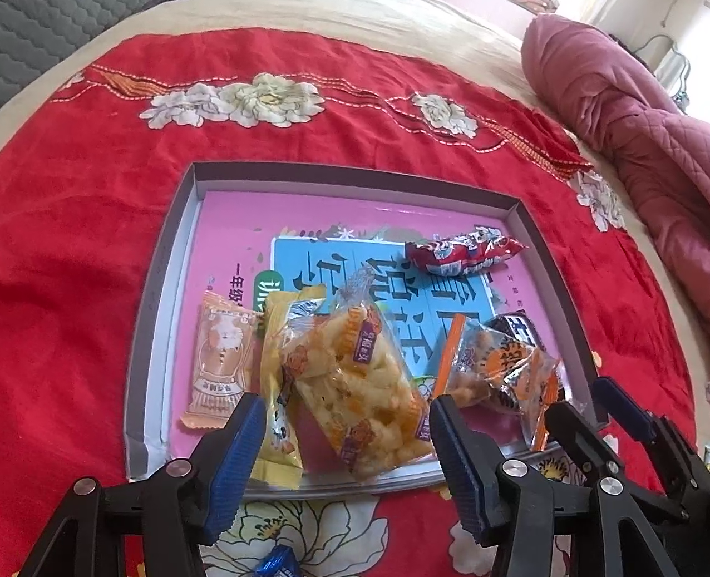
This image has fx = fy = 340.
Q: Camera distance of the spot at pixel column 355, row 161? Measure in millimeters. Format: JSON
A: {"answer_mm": 312}
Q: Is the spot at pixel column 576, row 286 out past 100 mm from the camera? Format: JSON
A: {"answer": true}
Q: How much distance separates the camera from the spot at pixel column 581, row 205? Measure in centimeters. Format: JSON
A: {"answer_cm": 39.2}
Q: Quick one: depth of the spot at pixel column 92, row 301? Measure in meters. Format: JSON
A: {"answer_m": 0.178}
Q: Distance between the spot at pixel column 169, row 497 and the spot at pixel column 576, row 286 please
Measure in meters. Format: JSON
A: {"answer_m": 0.349}
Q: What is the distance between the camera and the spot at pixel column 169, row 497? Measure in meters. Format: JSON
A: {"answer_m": 0.057}
